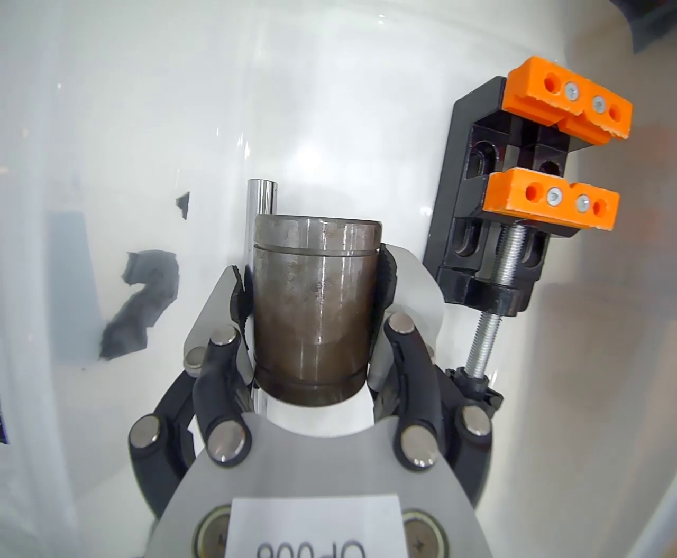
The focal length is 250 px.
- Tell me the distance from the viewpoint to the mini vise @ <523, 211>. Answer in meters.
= 0.094
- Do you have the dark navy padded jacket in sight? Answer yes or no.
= no
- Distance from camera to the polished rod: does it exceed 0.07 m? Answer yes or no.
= yes
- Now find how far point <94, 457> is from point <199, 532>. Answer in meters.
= 0.165
